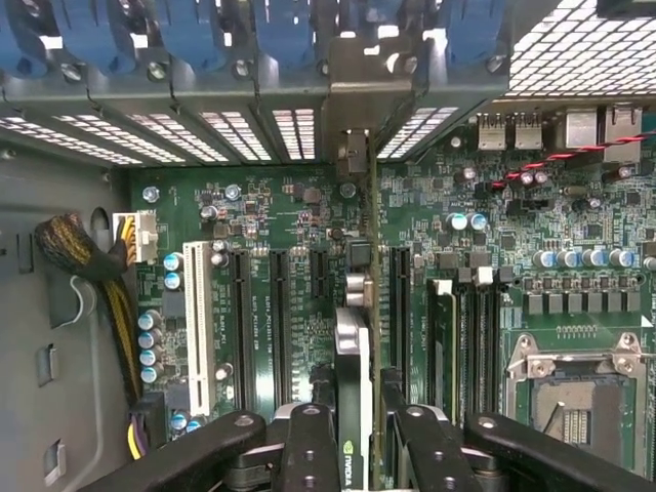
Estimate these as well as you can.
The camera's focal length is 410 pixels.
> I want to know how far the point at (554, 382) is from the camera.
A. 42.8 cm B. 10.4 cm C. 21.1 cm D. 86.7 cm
C
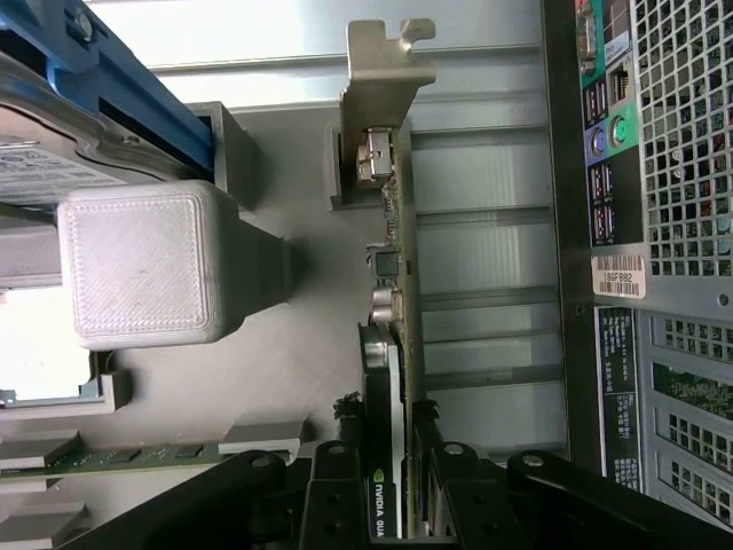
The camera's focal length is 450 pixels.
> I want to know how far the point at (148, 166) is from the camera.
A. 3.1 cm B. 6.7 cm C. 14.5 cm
C
